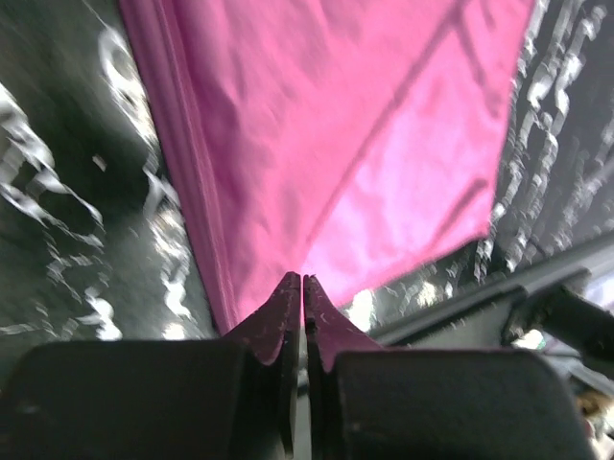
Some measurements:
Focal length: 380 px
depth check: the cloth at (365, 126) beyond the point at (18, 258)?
yes
